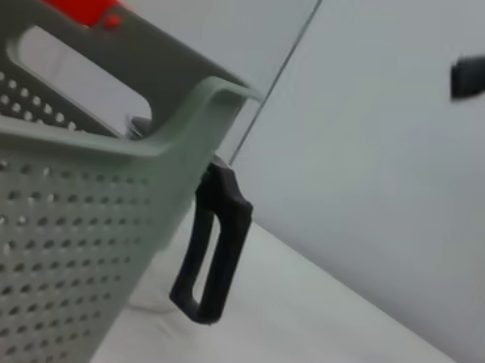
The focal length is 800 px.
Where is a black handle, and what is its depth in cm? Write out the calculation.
Location: (220, 197)
Edge pixels: (194, 322), (232, 171)
Apparent size = √((232 − 194)² + (322 − 171)²) = 156 px
Physical size ≈ 10.9 cm
Depth = focal length × physical size / apparent size = 800 × 10.9 / 156 = 55.9 cm
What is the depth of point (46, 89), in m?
0.461
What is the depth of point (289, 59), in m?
0.978
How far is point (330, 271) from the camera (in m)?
0.973
